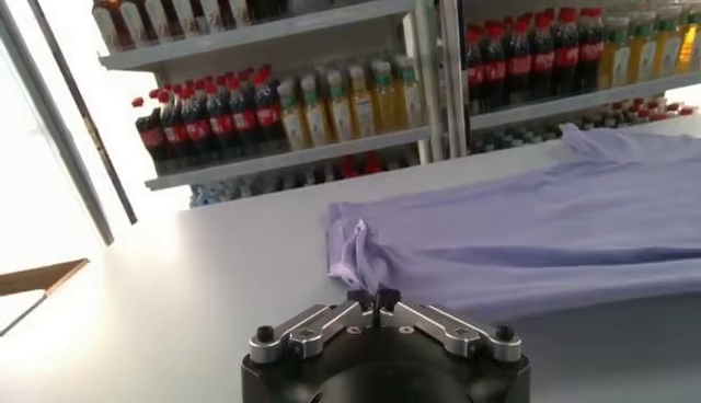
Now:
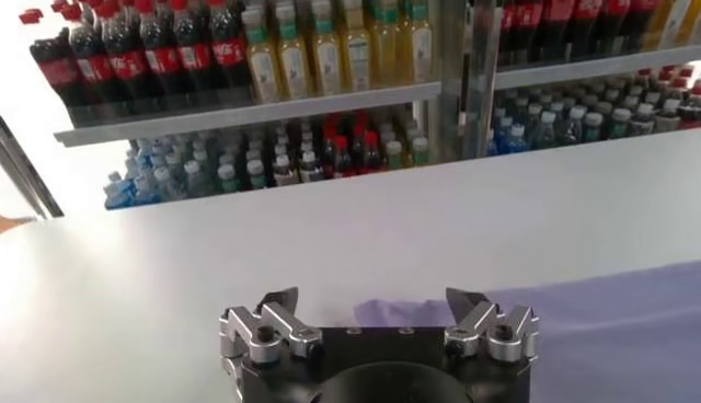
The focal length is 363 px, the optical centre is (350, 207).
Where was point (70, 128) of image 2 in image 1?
[155, 177]
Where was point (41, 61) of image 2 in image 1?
[141, 131]
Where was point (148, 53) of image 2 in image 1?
[212, 120]
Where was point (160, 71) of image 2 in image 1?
[219, 132]
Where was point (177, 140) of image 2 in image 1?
[229, 185]
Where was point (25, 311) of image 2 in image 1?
[161, 247]
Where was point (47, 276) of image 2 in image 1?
[168, 235]
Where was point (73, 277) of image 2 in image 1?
[182, 234]
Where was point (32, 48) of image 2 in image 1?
[136, 123]
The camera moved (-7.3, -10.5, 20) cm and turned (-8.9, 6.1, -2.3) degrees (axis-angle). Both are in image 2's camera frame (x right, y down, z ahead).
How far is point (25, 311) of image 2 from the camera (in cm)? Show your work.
Match in image 1: (161, 247)
Lens distortion: small
Without the rotation = (161, 247) rotated by (8.9, -6.1, 2.3) degrees = (109, 182)
Parallax in y = 182 - 311 = -129 px
Pixels from centre = 182 - 207 = -25 px
Depth = (focal length × move down - pixels from centre × move ahead) / parallax = (363 × (-10.5) - (-25) × 20) / (-129) = (-3811.5 - (-500)) / (-129) = -3311.5 / (-129) = 25.7 cm
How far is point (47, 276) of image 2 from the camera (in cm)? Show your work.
Match in image 1: (168, 235)
Lens distortion: small
Without the rotation = (168, 235) rotated by (8.9, -6.1, 2.3) degrees = (116, 170)
Parallax in y = 170 - 276 = -106 px
Pixels from centre = 170 - 207 = -37 px
Depth = (focal length × move down - pixels from centre × move ahead) / parallax = (363 × (-10.5) - (-37) × 20) / (-106) = (-3811.5 - (-740)) / (-106) = -3071.5 / (-106) = 29.0 cm
